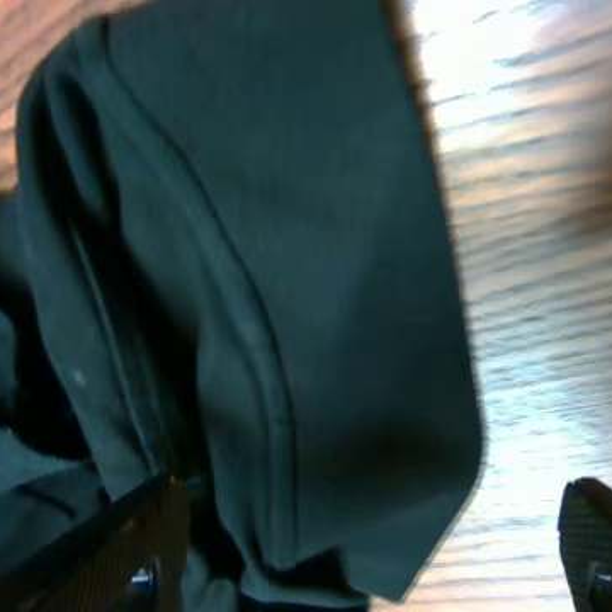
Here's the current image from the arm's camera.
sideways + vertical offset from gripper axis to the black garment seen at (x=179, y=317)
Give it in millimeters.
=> Move 50 millimeters left and 9 millimeters up.
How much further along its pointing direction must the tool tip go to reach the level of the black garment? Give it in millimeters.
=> Close to 56 millimeters.
